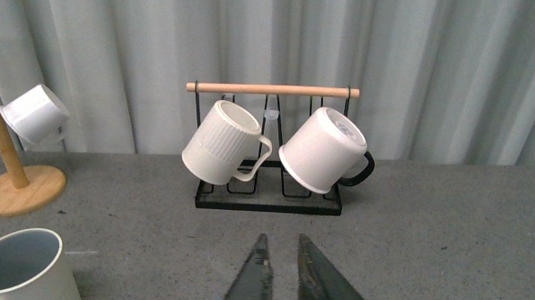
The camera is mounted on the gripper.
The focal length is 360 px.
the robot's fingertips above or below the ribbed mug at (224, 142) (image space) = below
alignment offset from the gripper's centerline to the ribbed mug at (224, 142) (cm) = 3.6 left; 14.9 down
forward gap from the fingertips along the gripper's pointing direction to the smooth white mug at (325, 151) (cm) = 33.2
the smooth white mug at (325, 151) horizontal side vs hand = right
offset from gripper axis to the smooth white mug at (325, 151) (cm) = 9.4 right; 15.1 down
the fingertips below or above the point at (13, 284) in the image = above
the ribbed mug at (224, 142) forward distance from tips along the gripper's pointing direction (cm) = 35.3
